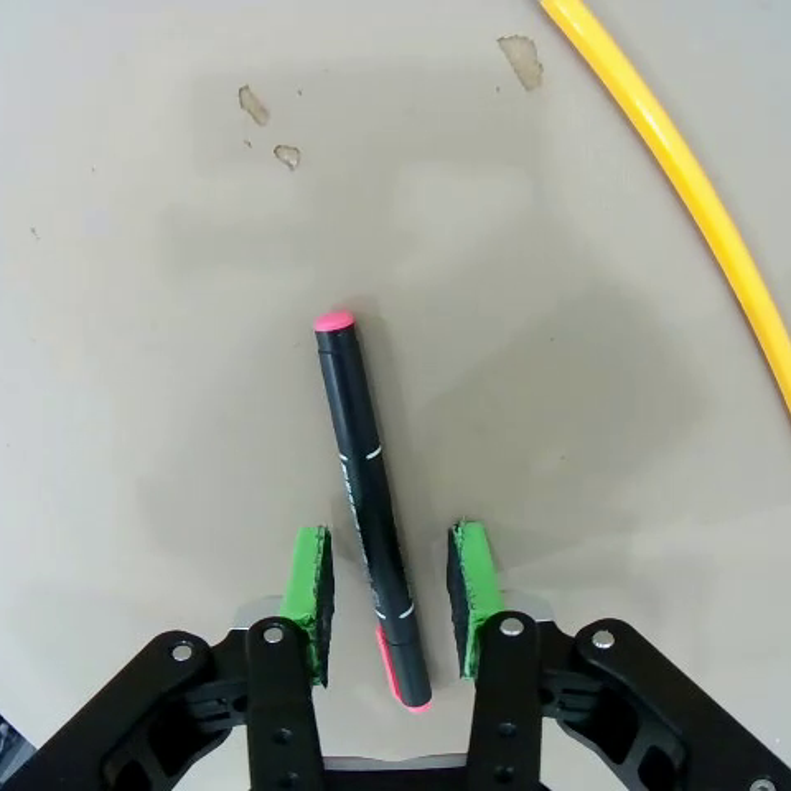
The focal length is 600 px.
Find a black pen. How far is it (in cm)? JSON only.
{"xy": [348, 394], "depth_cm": 13.8}
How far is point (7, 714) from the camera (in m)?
0.273
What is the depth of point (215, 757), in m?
0.236
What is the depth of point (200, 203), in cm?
13.1
